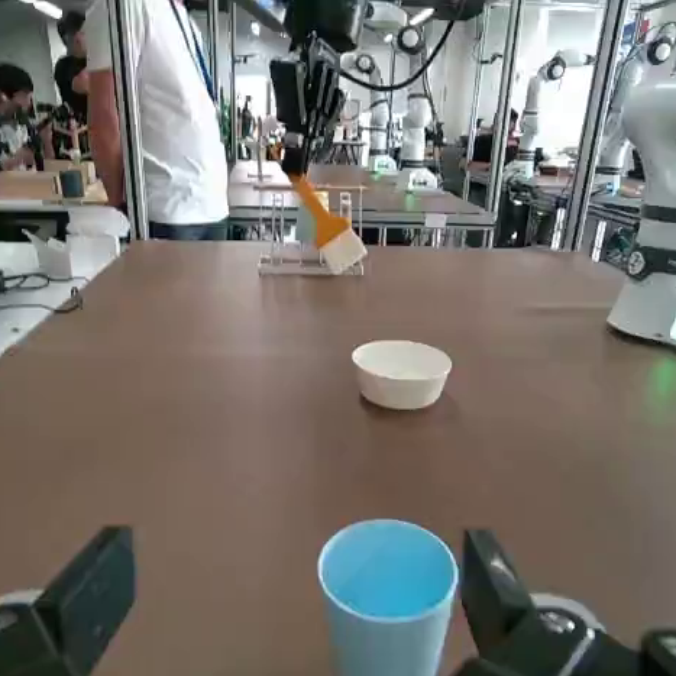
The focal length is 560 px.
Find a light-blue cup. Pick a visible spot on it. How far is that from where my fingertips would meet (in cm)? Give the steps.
Where the fingertips would meet: at (301, 534), depth ≈ 15.6 cm
Light-blue cup: at (388, 572), depth ≈ 33.6 cm
Ahead = object depth − fingertip depth = 33.6 − 15.6 = 18.0 cm
Right of the fingertips ≈ 4.3 cm
Down from the fingertips ≈ 8.1 cm
Distance = √(ahead² + right² + down²) = √(18.0² + 4.3² + 8.1²) = 20.2 cm
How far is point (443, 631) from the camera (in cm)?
28.9
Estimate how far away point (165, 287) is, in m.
1.080
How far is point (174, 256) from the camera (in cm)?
132.7
